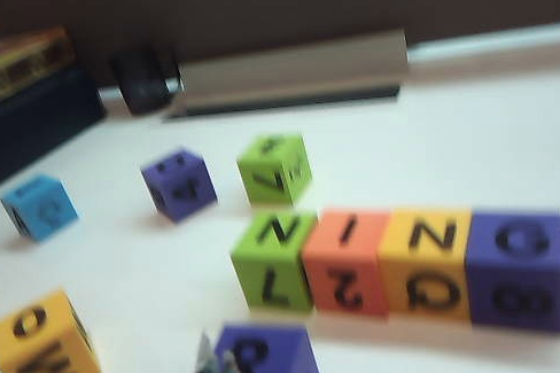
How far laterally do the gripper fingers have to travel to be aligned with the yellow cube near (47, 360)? 14 cm left.
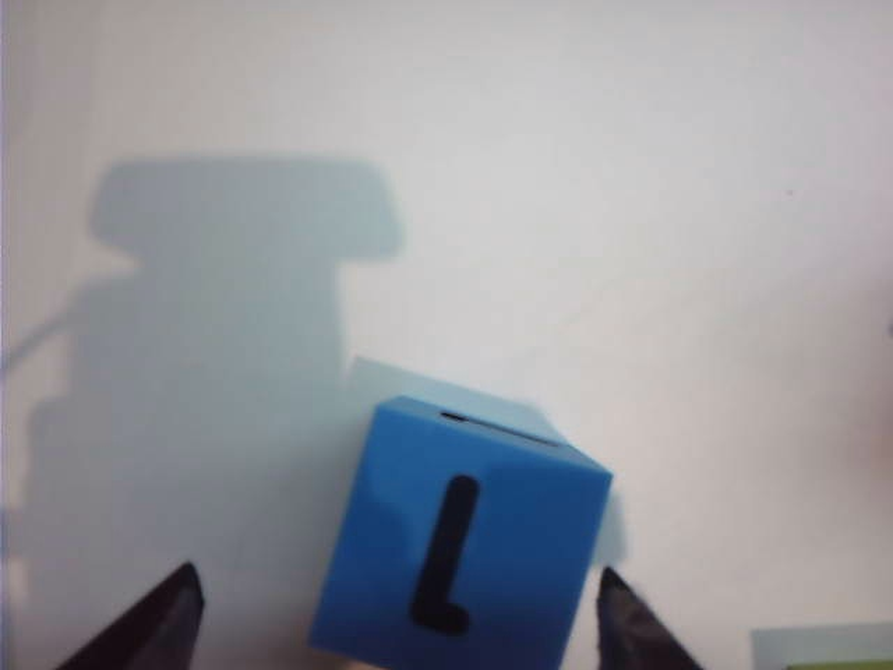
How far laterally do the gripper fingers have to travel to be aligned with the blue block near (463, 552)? 1 cm right.
